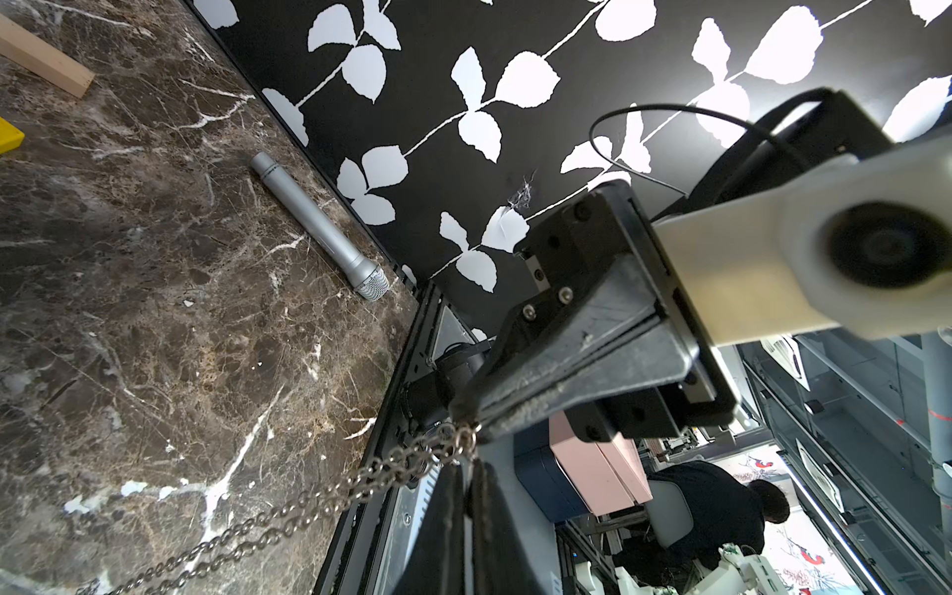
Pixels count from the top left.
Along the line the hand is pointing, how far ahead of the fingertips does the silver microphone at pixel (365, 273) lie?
approx. 373 millimetres
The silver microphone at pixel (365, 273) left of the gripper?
yep
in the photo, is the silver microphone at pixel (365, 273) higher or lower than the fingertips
higher
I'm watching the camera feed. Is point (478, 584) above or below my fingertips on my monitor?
below
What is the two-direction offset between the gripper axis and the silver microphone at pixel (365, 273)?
146 millimetres left and 109 millimetres down
